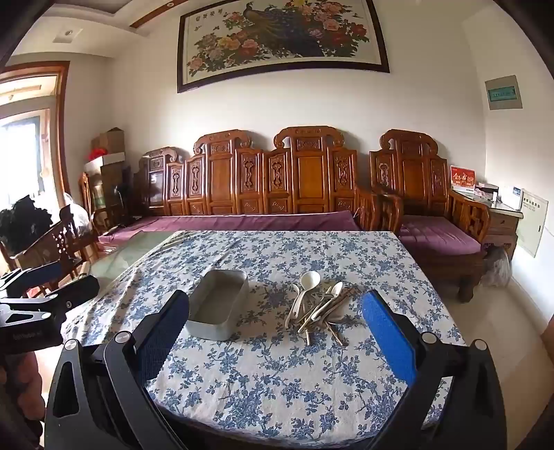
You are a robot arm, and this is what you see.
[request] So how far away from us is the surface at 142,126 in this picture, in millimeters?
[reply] 1664
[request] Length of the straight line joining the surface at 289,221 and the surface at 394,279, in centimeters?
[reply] 91.1
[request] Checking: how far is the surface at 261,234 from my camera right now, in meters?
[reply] 0.934
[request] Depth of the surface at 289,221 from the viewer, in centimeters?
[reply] 140.2
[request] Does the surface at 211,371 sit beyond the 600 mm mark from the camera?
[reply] no
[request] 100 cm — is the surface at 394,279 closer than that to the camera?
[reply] yes
